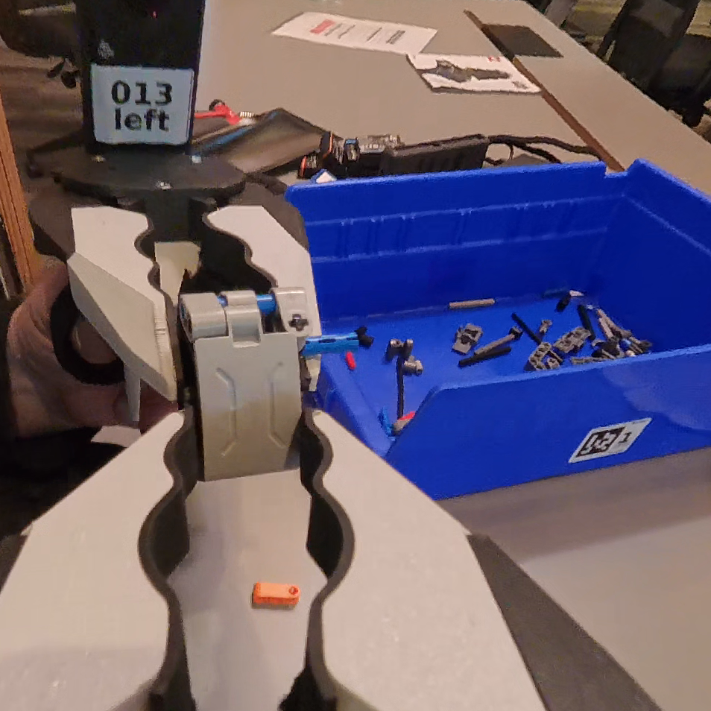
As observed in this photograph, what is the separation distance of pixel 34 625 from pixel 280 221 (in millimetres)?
184

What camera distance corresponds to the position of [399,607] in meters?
0.08

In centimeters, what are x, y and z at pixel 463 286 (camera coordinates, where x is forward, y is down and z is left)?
(52.2, -4.6, -8.0)

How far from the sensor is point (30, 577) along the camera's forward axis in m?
0.07

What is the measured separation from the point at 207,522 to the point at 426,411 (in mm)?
134

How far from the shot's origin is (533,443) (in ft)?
1.12

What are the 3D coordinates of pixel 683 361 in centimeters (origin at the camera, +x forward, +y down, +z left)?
(32.9, 1.0, -15.4)

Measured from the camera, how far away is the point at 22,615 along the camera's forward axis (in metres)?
0.07

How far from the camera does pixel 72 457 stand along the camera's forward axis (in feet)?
1.04

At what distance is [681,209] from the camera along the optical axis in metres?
0.50

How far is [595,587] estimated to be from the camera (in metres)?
0.33

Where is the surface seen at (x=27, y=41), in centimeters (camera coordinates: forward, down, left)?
(207.0, -101.6, 110.4)

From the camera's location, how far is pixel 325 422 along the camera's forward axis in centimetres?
12.4

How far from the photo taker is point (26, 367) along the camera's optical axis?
0.905 feet
